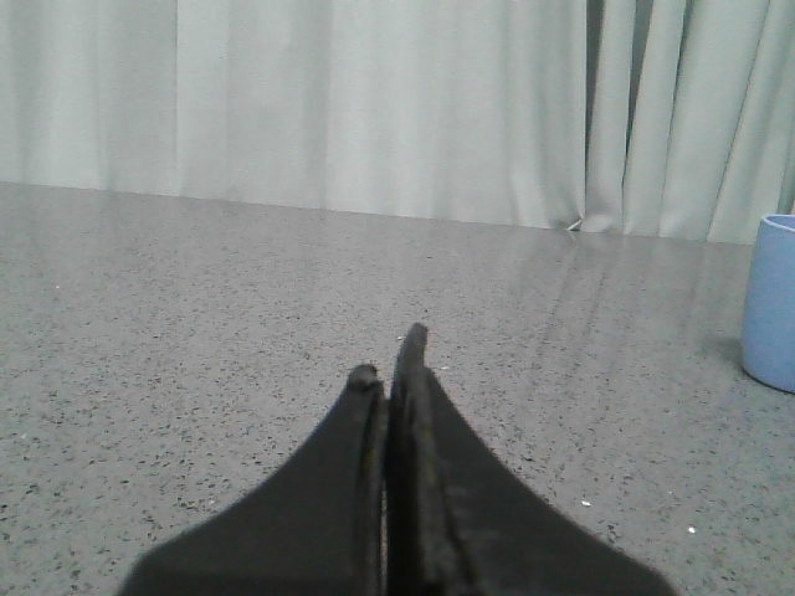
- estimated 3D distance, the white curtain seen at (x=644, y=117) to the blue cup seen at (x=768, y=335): 18 in
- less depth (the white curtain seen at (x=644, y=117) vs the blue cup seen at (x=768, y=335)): the blue cup
